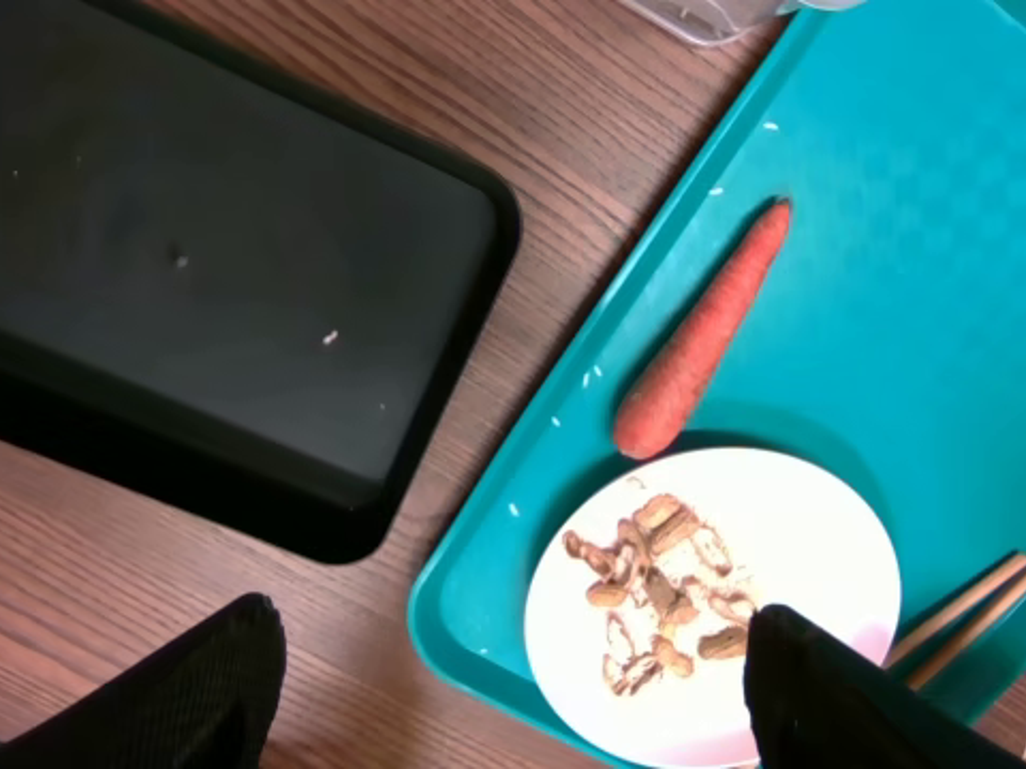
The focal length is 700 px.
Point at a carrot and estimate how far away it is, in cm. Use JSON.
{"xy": [659, 404], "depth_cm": 30.5}
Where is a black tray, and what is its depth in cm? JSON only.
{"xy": [169, 287], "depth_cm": 31.1}
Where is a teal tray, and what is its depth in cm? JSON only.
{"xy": [965, 355], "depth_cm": 32.9}
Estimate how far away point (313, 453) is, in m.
0.335
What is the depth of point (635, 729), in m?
0.370
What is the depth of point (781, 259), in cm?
31.4
